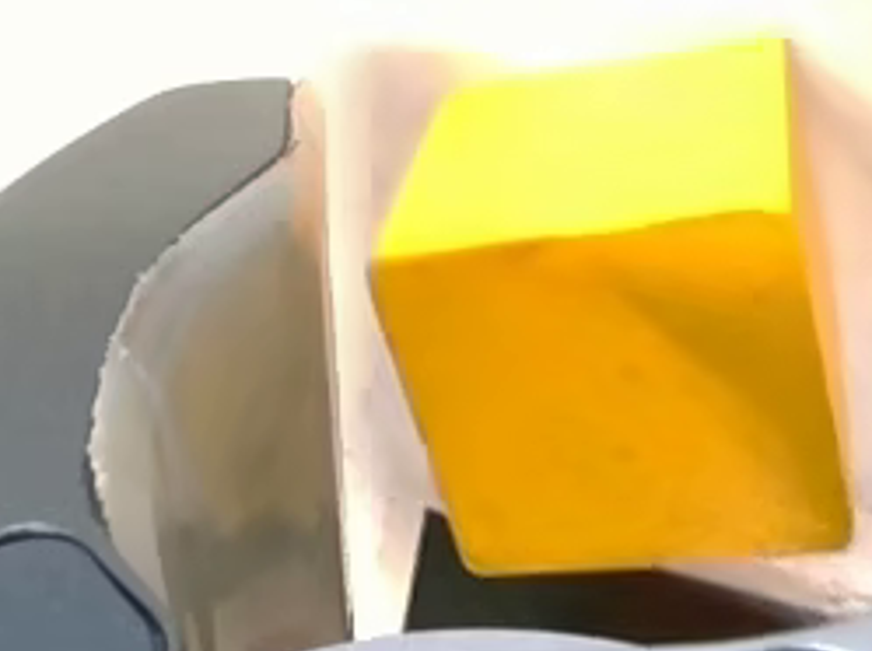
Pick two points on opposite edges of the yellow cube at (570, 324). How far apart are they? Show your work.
Real size ≈ 3.8 cm
Endpoints: (390, 349), (821, 291)
Apparent size = sqrt((821 - 390)^2 + (349 - 291)^2) = 435 px
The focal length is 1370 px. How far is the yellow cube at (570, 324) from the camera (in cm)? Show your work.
Distance from the camera = focal length * real size / apparent size = 1370 * 3.8 / 435 = 12.0 cm
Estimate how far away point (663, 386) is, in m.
0.123
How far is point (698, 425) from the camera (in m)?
0.124
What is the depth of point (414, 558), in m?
0.204
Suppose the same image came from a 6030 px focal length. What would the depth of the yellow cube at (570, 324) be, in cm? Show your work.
Distance from the camera = focal length * real size / apparent size = 6030 * 3.8 / 435 = 52.7 cm
